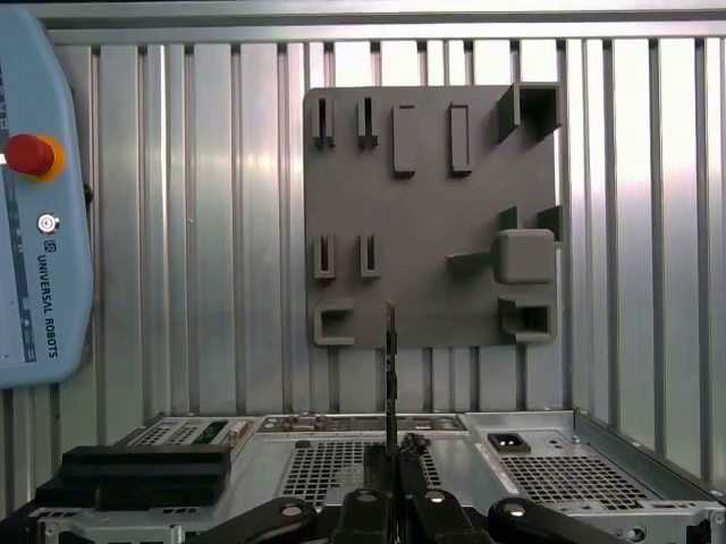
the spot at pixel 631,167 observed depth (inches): 14.9
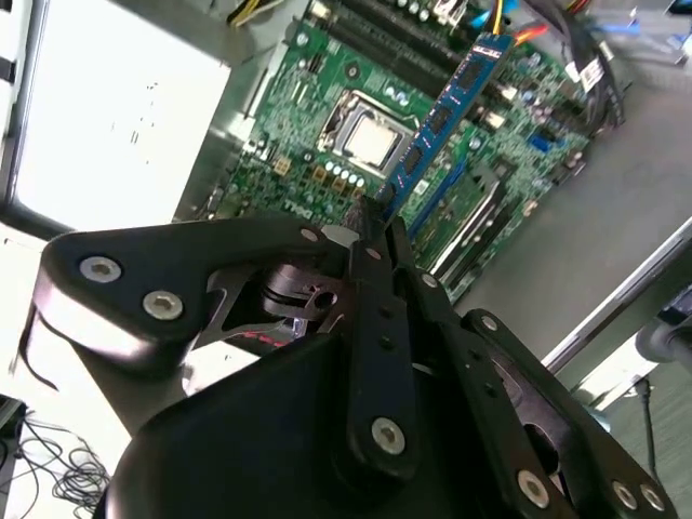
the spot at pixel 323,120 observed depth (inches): 13.3
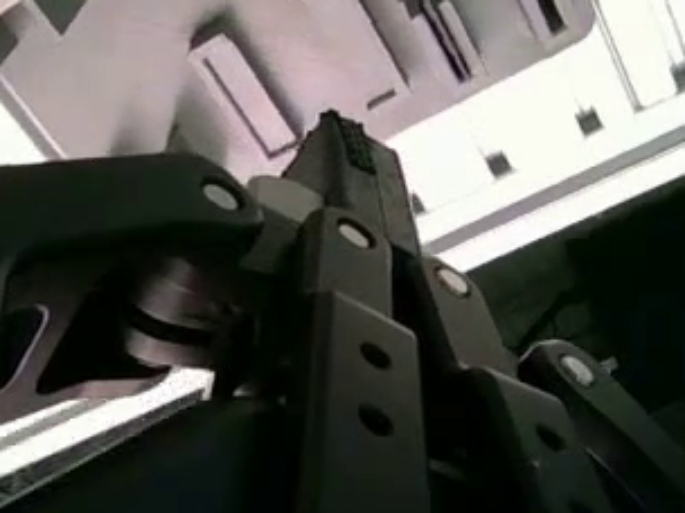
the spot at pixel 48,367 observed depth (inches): 4.1
